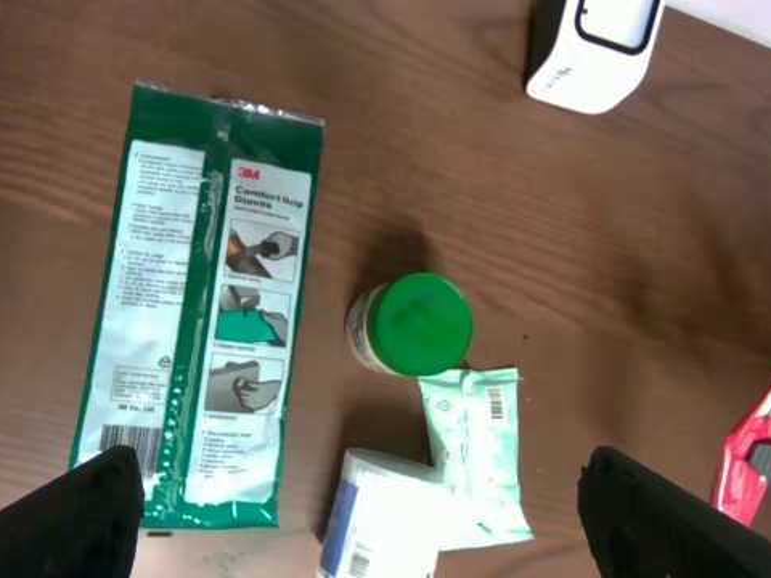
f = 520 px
Is the red packet leftward or rightward of the gripper?
=> The answer is right.
Does the TCP fall short of the red packet after 30 cm along its heading? Return a boolean.
=> false
Along the gripper's own up/down axis, how far is the red packet from the gripper's pointing line?
=> The red packet is 18.1 cm down.
